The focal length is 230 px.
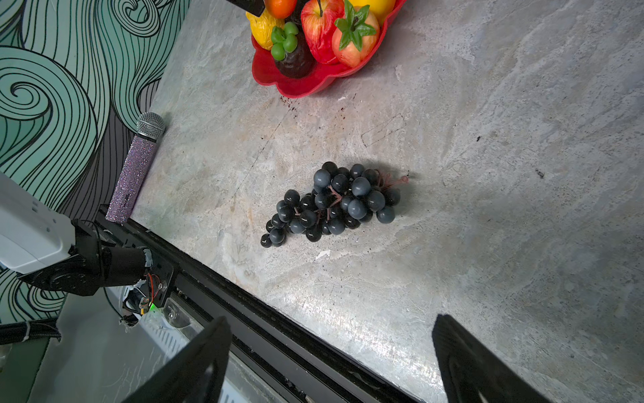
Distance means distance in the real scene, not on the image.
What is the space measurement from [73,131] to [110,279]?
404mm

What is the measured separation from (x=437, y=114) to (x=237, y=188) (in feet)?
1.022

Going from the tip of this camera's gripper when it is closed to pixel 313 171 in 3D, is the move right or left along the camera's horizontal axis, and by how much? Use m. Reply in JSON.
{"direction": "left", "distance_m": 0.024}

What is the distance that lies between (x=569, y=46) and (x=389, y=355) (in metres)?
0.329

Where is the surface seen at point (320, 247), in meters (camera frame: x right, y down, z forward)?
(-0.014, 0.058, 0.285)

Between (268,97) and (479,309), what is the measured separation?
402 mm

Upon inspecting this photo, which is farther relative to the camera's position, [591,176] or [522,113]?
[522,113]

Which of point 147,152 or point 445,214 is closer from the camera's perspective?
point 445,214

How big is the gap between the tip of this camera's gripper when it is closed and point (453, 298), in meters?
0.168

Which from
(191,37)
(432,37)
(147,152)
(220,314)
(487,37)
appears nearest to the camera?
(487,37)

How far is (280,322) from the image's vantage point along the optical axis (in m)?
0.293

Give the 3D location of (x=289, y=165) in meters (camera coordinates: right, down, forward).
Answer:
(-0.062, -0.047, 0.338)

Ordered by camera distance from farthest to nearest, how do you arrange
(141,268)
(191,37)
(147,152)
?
(191,37) > (147,152) > (141,268)

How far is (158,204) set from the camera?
476 mm

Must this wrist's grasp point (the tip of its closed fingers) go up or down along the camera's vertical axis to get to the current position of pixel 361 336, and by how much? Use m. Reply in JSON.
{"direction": "down", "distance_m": 0.086}

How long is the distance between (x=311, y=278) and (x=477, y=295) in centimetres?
17.4

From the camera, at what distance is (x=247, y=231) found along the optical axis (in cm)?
34.6

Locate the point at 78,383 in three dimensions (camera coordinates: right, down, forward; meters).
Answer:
(-0.505, 0.343, 0.450)

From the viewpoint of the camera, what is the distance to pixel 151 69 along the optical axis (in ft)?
2.071

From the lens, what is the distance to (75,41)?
20.10 inches

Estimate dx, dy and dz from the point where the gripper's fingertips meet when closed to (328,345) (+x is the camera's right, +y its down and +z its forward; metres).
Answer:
(-0.003, 0.108, 0.165)

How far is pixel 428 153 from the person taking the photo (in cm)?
25.2

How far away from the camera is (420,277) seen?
22.8 cm

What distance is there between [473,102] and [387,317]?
232 mm

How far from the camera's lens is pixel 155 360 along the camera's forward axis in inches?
14.45

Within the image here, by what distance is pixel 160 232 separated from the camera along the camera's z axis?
451mm

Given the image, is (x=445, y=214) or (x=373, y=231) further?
(x=373, y=231)
